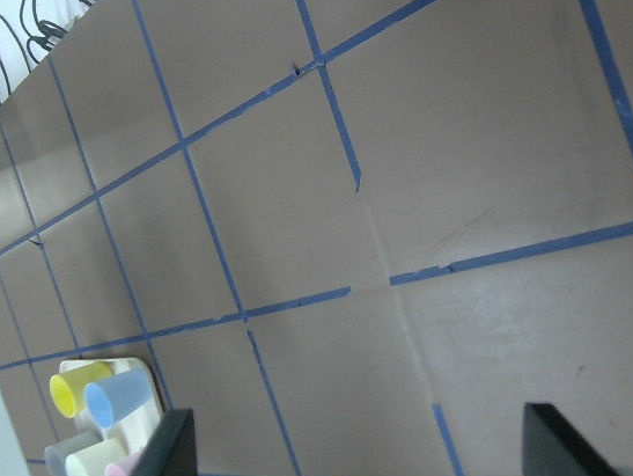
How far does point (x=471, y=27) sit from point (x=498, y=74)?
A. 21.3 centimetres
B. 4.7 centimetres
C. 10.0 centimetres
B.

Is point (x=498, y=74) in front of point (x=192, y=27), as seen from the camera?
A. Yes
B. No
A.

What's the z-distance of point (x=272, y=285) from the camera?
A. 37.9 centimetres
B. 66.7 centimetres
C. 21.5 centimetres
B.

